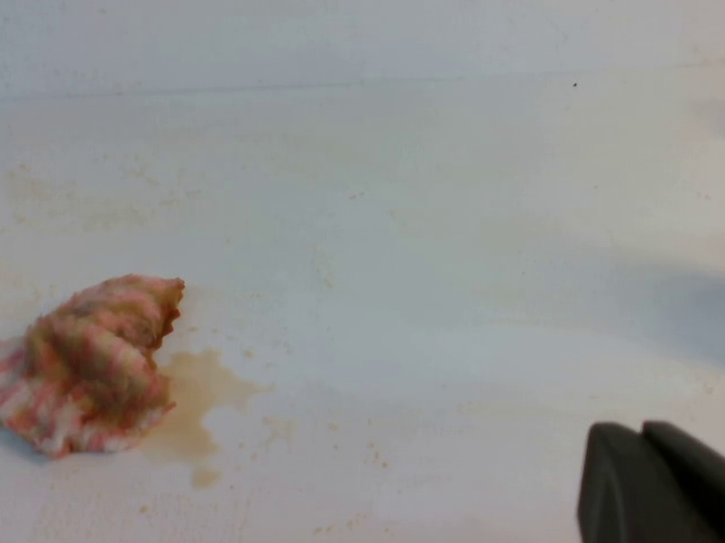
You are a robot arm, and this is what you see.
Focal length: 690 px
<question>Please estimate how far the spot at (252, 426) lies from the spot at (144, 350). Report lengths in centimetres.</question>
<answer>About 6.5 centimetres.</answer>
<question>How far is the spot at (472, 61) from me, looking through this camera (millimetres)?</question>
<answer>About 547 millimetres.</answer>
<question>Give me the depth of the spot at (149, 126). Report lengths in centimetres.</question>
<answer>About 49.1 centimetres.</answer>
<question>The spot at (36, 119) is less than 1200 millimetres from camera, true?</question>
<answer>Yes.</answer>
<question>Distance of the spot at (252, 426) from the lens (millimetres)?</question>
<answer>About 293 millimetres.</answer>
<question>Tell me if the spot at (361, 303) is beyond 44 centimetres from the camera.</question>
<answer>No.</answer>
